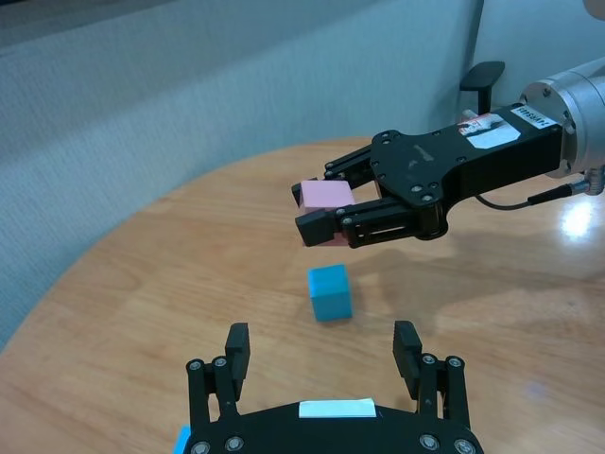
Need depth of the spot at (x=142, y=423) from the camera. About 253 mm
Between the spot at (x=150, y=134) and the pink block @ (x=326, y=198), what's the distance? About 334 mm
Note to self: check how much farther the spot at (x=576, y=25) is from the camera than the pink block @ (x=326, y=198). About 777 mm
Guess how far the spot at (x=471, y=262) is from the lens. About 315 mm
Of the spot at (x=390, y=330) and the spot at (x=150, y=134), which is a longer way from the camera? The spot at (x=150, y=134)
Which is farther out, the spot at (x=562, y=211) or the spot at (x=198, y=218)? The spot at (x=198, y=218)
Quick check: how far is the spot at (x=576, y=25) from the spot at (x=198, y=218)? About 1165 mm
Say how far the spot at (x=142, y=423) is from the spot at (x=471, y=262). About 283 mm
